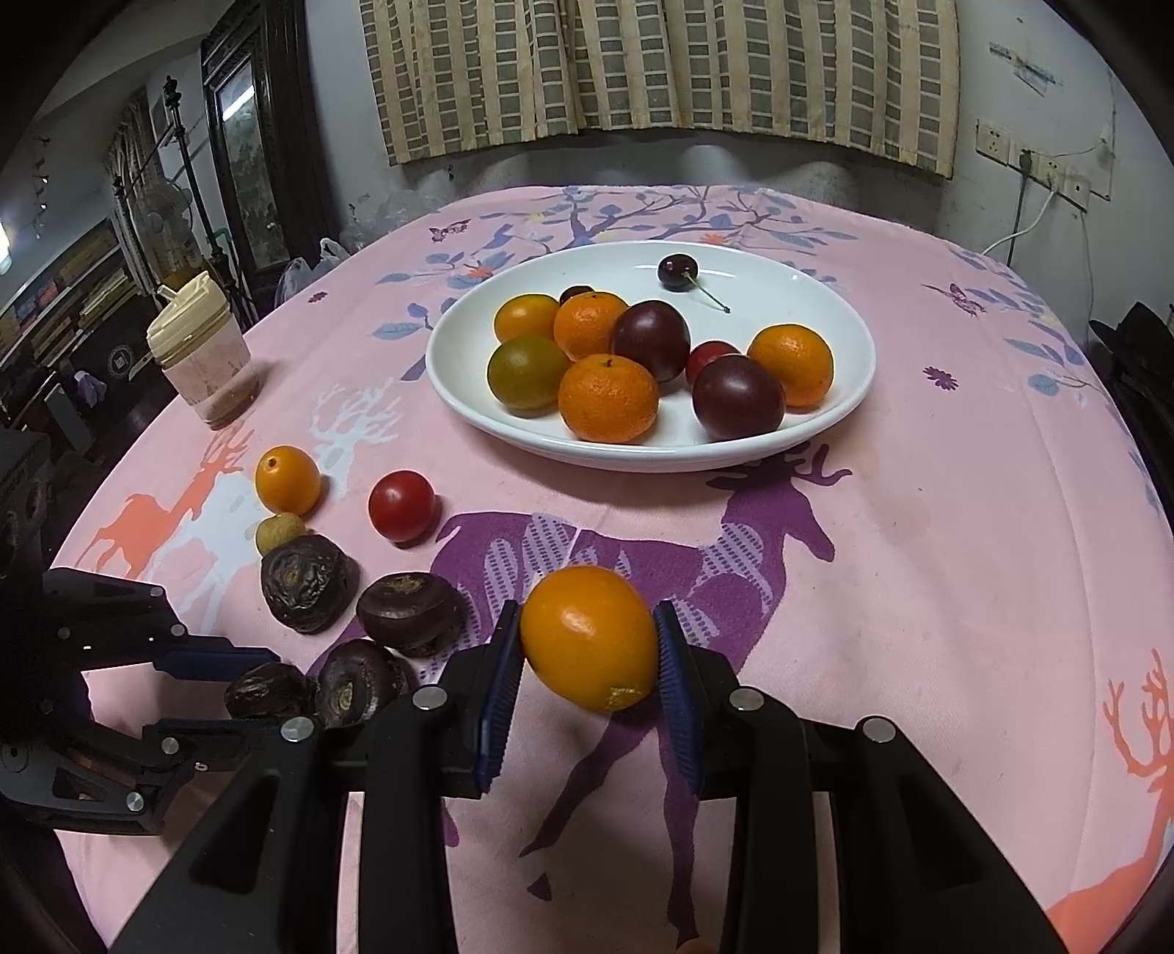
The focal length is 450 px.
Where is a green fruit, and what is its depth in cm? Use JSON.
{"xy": [527, 369], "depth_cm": 20.3}
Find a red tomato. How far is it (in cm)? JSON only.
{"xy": [401, 508], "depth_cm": 17.7}
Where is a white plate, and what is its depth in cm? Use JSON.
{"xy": [764, 293], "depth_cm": 28.0}
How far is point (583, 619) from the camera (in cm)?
10.1
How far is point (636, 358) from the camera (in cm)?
20.5
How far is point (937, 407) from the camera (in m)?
0.204
